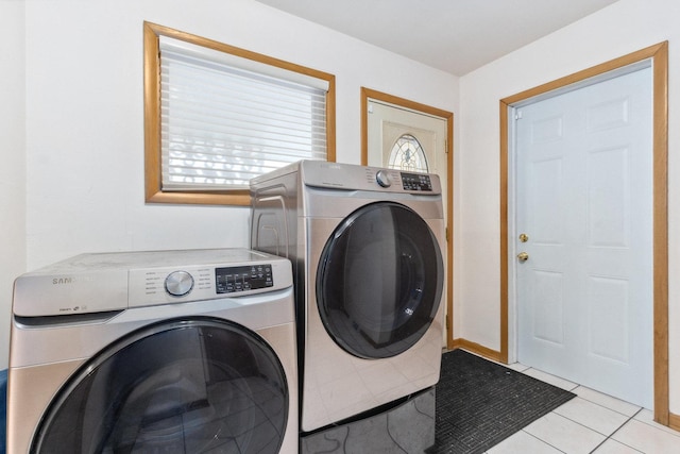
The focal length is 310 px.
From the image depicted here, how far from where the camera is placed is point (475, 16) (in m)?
2.06

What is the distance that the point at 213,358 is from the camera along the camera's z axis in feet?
2.91

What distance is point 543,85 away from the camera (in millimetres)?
2311

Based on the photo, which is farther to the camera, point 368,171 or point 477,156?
point 477,156

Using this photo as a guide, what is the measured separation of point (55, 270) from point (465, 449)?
186 cm

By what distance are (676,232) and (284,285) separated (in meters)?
2.19

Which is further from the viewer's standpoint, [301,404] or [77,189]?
[77,189]

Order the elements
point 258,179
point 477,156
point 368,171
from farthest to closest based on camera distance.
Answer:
point 477,156
point 258,179
point 368,171

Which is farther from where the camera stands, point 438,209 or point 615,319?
point 615,319

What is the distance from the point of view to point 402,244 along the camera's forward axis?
4.30 ft

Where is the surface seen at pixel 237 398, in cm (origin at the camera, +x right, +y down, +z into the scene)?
(-31, 51, 93)

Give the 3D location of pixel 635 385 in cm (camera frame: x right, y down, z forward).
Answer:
(185, 99, 194)

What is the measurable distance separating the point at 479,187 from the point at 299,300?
7.16 feet

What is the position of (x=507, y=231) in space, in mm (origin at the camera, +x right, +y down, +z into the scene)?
(1366, 35, 2537)

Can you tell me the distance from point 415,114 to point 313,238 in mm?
1952

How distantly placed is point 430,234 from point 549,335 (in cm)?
173

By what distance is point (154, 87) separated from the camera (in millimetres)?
1602

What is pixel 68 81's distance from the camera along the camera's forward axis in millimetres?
1442

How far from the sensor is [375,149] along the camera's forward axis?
7.95 feet

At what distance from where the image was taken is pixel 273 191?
4.64ft

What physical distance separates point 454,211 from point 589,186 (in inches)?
38.6

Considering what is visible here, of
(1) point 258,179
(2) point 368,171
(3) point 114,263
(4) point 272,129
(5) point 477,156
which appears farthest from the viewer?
(5) point 477,156

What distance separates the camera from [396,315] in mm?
1309
